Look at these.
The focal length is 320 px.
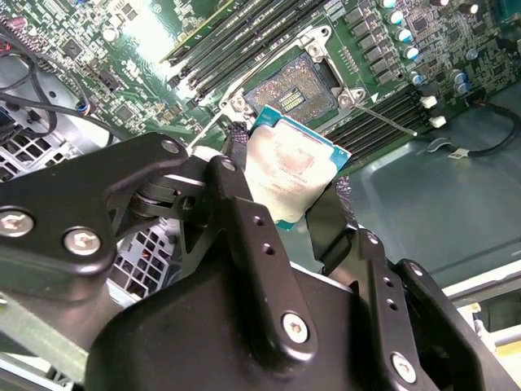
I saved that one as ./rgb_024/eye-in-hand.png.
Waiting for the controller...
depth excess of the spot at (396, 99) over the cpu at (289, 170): 4.4 in
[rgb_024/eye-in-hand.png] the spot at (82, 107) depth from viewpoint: 10.3 in
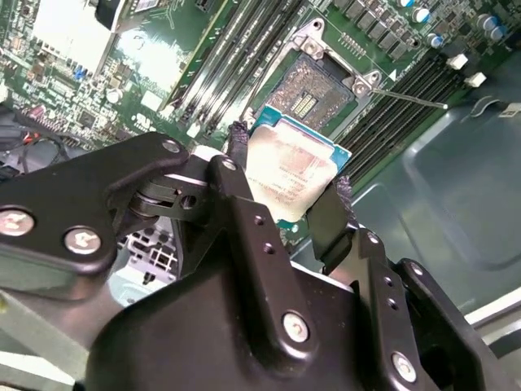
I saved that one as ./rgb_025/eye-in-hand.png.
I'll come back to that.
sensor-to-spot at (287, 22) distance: 8.3 in
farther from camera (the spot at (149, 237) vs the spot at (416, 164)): the spot at (149, 237)
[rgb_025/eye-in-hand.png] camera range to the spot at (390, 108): 9.6 in
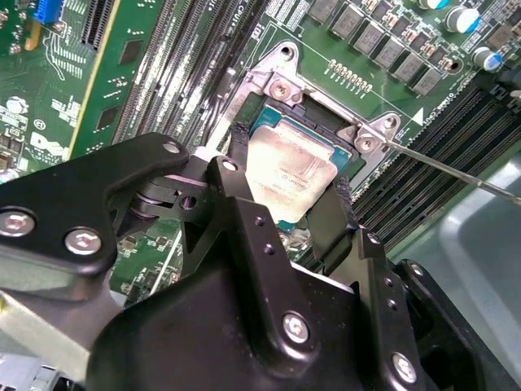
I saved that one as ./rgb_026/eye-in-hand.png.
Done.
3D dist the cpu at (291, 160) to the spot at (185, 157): 2.1 in
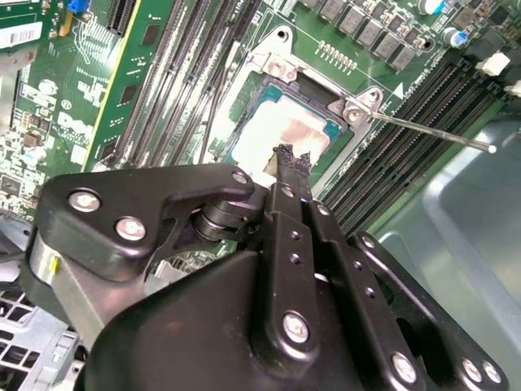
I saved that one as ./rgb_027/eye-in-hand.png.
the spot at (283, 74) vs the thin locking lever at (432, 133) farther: the spot at (283, 74)
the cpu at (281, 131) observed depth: 6.7 in
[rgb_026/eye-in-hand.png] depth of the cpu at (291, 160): 5.6 in
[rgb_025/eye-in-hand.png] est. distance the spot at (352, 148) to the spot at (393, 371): 8.4 in
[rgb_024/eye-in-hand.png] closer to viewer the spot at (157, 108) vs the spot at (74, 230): the spot at (74, 230)
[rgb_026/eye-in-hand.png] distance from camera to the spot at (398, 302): 3.4 in
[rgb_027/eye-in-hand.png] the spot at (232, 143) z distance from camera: 7.1 in
